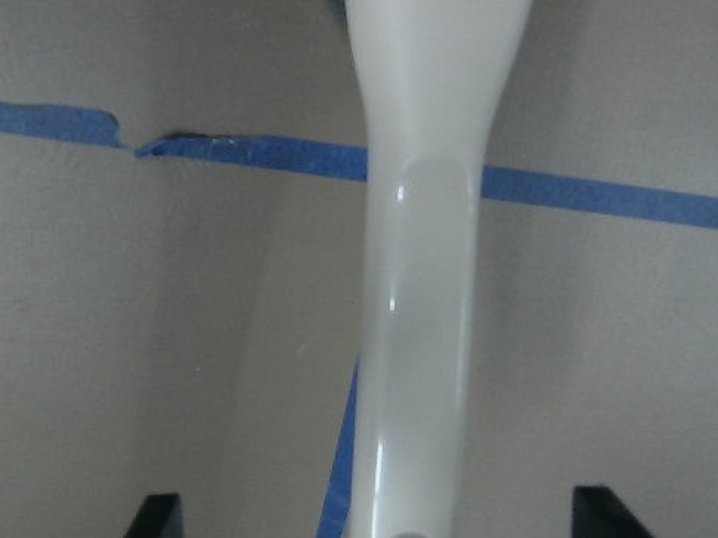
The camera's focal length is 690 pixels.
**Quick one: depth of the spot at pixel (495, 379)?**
Depth: 234 mm.

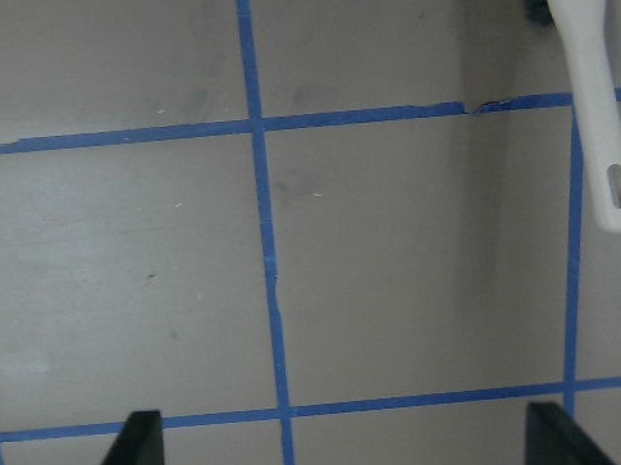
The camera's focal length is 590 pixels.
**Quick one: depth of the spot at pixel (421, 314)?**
Depth: 482 mm.

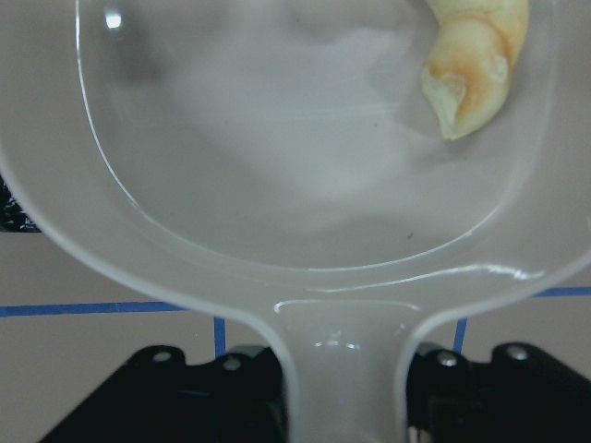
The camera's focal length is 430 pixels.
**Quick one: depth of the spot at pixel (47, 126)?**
Depth: 161 mm.

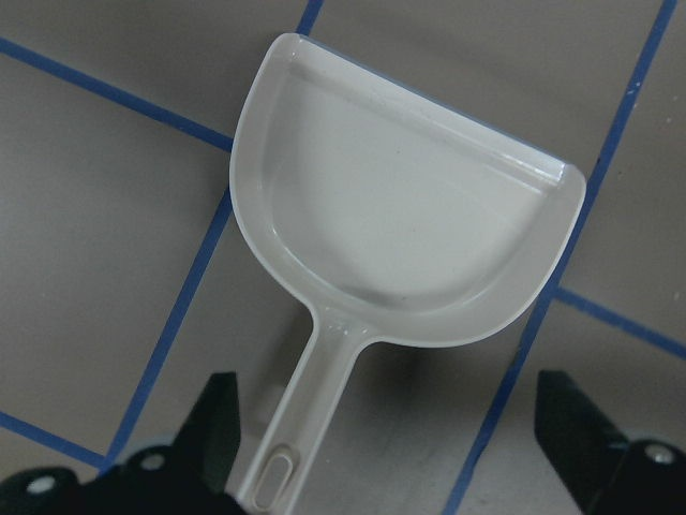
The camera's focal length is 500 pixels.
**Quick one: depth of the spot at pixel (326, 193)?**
Depth: 353 mm.

